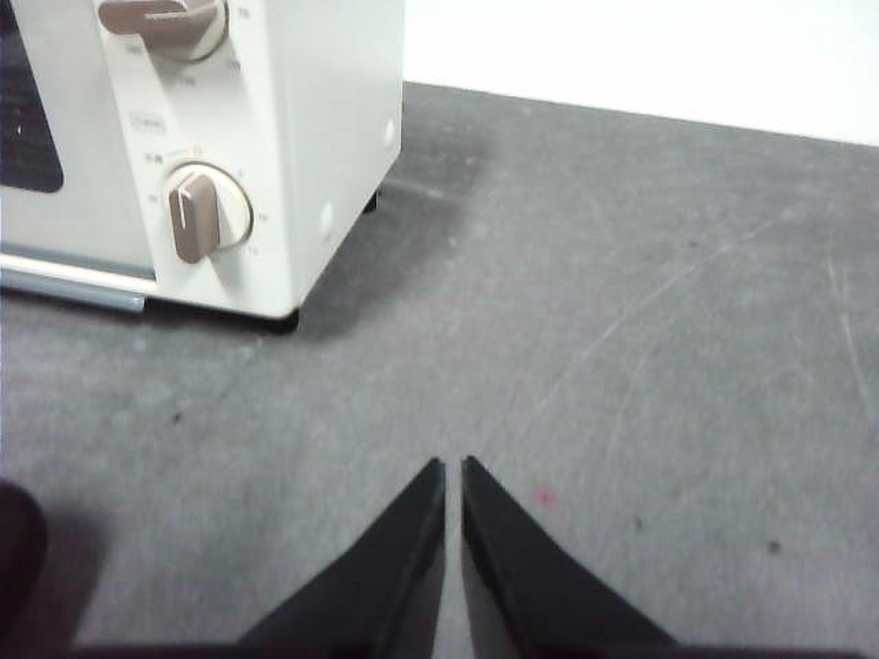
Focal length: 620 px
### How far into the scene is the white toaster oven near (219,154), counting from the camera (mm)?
237

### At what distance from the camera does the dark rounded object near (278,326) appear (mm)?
322

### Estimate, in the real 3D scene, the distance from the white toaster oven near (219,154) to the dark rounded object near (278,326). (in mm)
107

